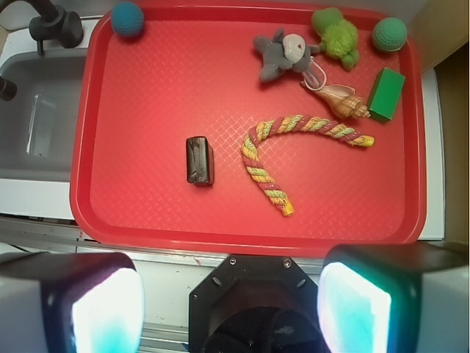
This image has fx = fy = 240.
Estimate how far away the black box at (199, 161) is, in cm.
25.0
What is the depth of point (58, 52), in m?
0.326
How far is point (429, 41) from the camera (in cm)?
26.3
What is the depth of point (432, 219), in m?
0.282
